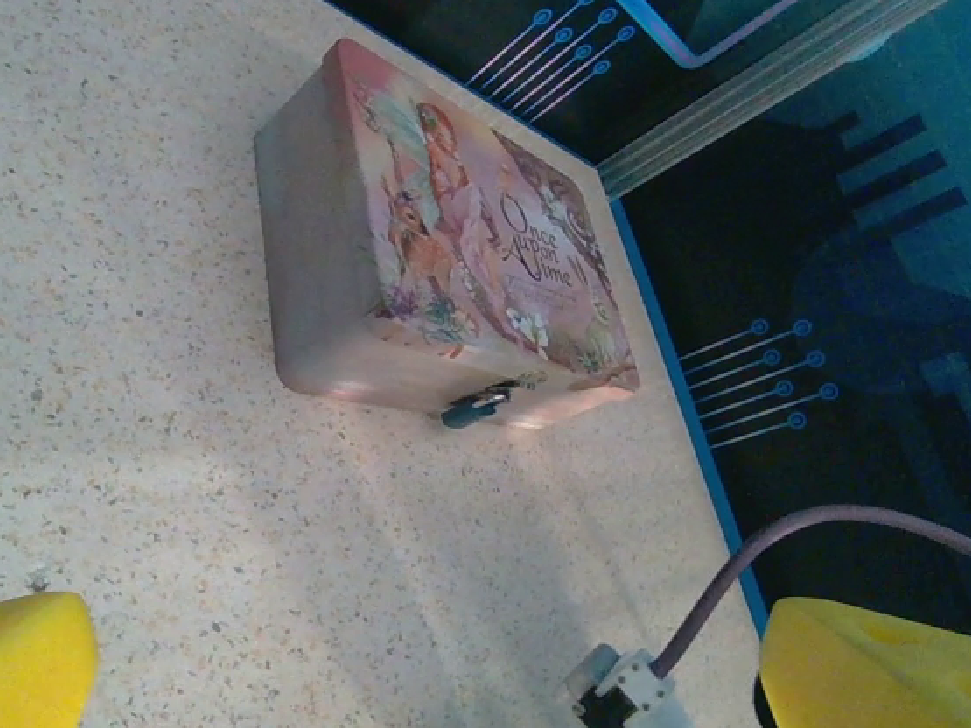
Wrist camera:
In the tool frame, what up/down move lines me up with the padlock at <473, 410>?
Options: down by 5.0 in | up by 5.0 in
down by 5.0 in
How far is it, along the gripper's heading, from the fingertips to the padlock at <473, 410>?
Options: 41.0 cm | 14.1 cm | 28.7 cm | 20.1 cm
28.7 cm
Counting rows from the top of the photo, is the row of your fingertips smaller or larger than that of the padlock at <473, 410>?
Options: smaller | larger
larger
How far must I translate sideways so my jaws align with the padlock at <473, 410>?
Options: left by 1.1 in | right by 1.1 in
right by 1.1 in
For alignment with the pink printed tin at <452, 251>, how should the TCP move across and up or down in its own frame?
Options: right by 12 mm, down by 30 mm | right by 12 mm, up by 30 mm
right by 12 mm, down by 30 mm
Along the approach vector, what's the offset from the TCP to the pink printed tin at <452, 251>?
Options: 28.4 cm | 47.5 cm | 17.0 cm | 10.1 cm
28.4 cm
